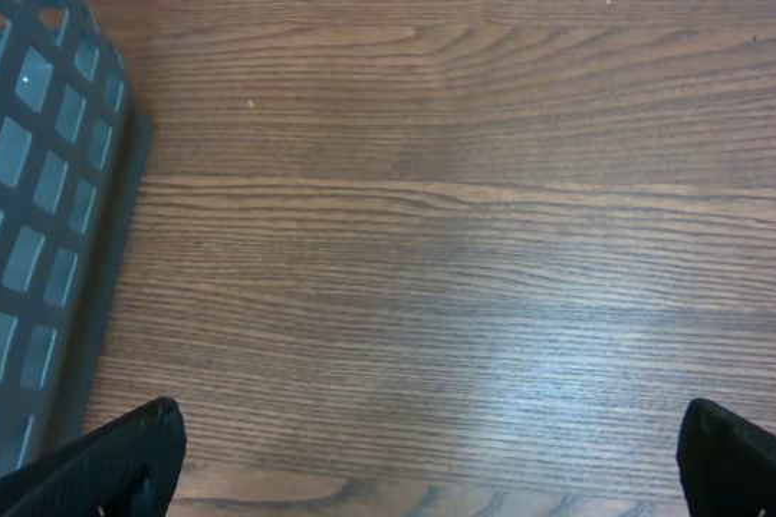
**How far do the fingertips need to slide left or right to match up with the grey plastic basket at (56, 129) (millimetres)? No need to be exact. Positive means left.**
162

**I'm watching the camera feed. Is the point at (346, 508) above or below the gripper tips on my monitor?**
below

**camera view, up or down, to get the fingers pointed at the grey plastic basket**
up

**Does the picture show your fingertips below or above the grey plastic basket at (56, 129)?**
below

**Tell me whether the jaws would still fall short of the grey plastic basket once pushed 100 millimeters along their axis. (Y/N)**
Y

